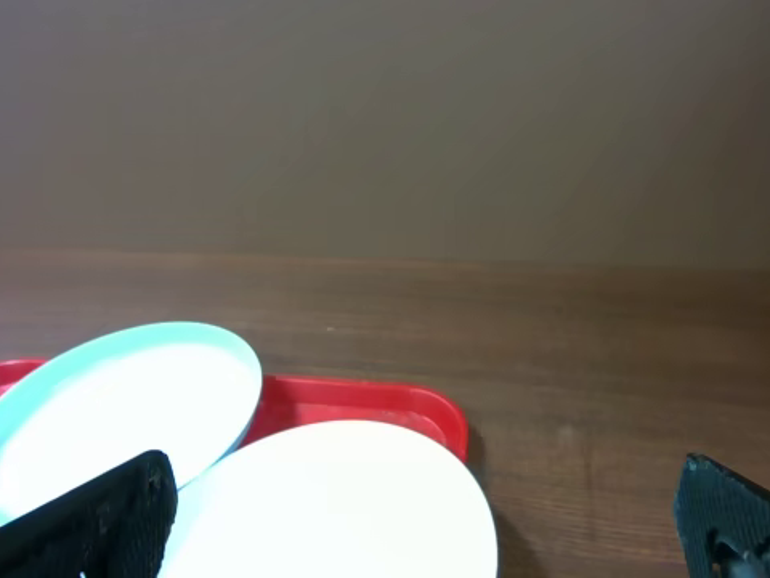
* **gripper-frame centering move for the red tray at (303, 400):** 0.093 meters to the left and 0.168 meters down.
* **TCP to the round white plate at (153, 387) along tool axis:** 0.255 meters.
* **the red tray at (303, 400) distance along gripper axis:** 0.247 meters.
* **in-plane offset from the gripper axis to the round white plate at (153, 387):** 0.210 meters to the left and 0.164 meters down.
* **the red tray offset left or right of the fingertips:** 0.093 meters to the left.
